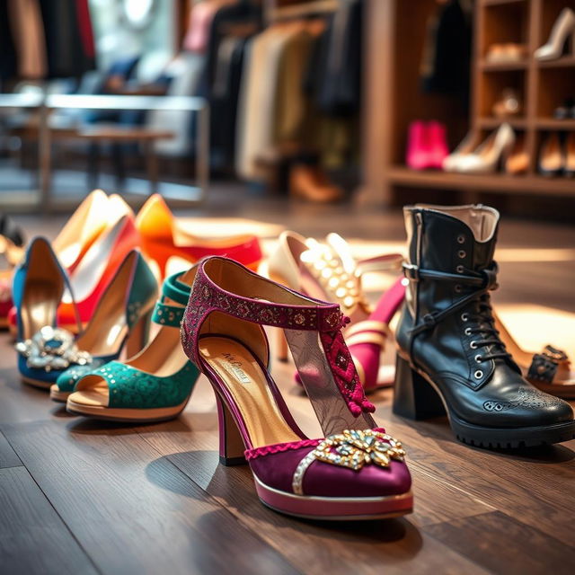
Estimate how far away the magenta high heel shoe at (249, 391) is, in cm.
97.8
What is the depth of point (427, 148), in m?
4.867
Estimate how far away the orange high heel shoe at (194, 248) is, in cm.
185.7
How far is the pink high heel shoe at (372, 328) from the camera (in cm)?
143.3
